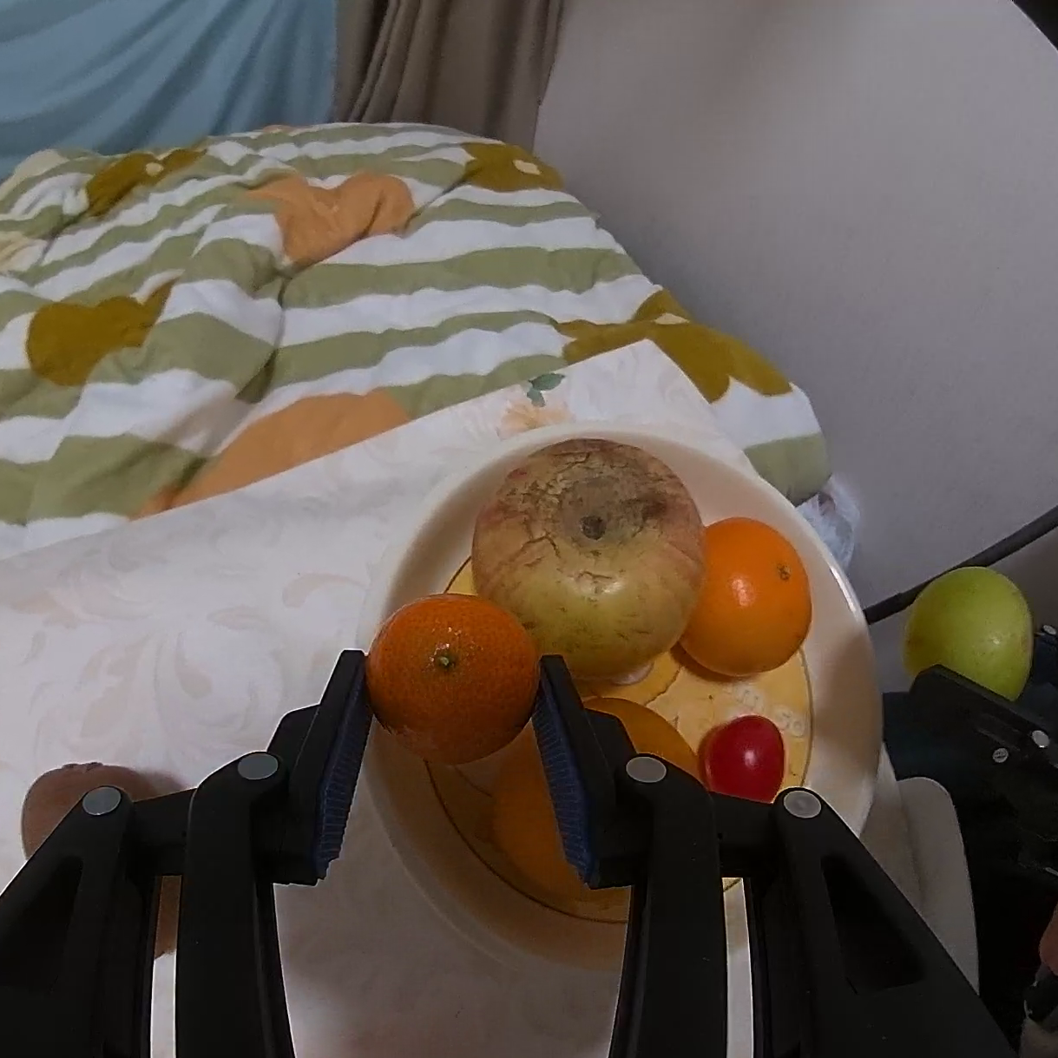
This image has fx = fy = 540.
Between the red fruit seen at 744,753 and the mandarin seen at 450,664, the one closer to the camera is the mandarin.
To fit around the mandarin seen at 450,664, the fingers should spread 0.034 m.
